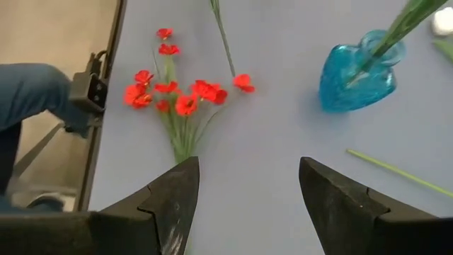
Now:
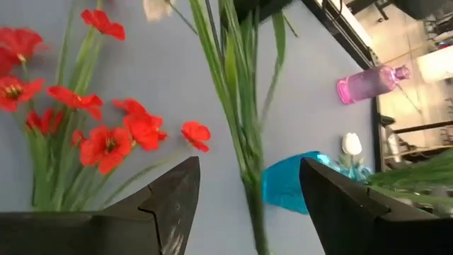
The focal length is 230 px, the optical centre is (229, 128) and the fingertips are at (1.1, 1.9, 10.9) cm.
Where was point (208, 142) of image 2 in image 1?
[252, 83]
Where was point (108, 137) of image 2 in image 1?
[186, 100]
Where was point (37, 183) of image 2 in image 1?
[170, 133]
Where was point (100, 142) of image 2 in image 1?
[183, 103]
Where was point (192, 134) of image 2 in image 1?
[239, 83]
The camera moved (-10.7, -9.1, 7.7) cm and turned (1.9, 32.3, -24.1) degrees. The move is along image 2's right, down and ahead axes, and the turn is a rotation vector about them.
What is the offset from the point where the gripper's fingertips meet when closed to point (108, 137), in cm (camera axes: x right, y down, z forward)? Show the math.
In image 1: (186, 100)
Lens distortion: small
Without the rotation = (186, 100) rotated by (-1.9, -32.3, 24.1) degrees = (43, 48)
Shift in y = 48 − 137 = -89 px
Pixels from centre = 48 − 128 = -80 px
Depth = (focal length × move down − pixels from centre × move ahead) / shift = (230 × (-9.1) − (-80) × 7.7) / (-89) = (-2093 − (-616)) / (-89) = -1477 / (-89) = 16.6 cm
Right of the camera = (x − centre x) × depth / focal length = (108 − 229) × 16.6 / 230 = -8.7 cm
Down from the camera = (y − centre y) × depth / focal length = (137 − 128) × 16.6 / 230 = 0.6 cm
From the fingertips = (right, down, depth) − fingertips = (-8.7, 0.6, 16.6) − (1.1, 1.9, 10.9) = (-9.8, -1.3, 5.7) cm
Between the fingers? no
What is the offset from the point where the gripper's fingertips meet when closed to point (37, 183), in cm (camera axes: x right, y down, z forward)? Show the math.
In image 1: (170, 133)
Lens distortion: small
Without the rotation = (170, 133) rotated by (-1.9, -32.3, 24.1) degrees = (-6, 75)
Shift in y = 75 − 183 = -108 px
Pixels from centre = 75 − 128 = -53 px
Depth = (focal length × move down − pixels from centre × move ahead) / shift = (230 × (-9.1) − (-53) × 7.7) / (-108) = (-2093 − (-408.1)) / (-108) = -1684.9 / (-108) = 15.6 cm
Right of the camera ≈ -13.3 cm
Down from the camera ≈ 3.8 cm
From the fingertips = (right, down, depth) − fingertips = (-13.3, 3.8, 15.6) − (1.1, 1.9, 10.9) = (-14.4, 1.9, 4.7) cm
Between the fingers? no
